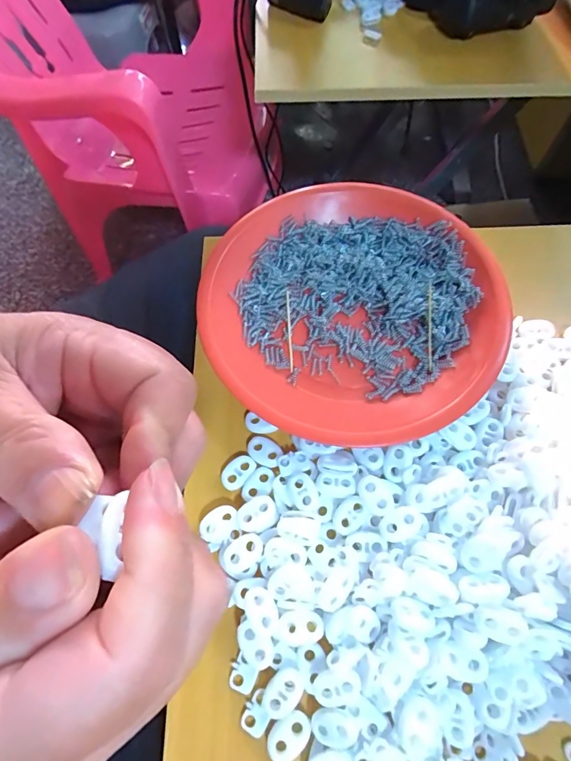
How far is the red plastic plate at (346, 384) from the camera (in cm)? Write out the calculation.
Endpoints: (195, 313), (512, 313)
Actual span: about 20.9 cm
Span in pixels = 512 - 195 = 317 px
Focal length: about 410 px
Depth = focal length * actual span / span in pixels = 410 * 20.9 / 317 = 27.0 cm
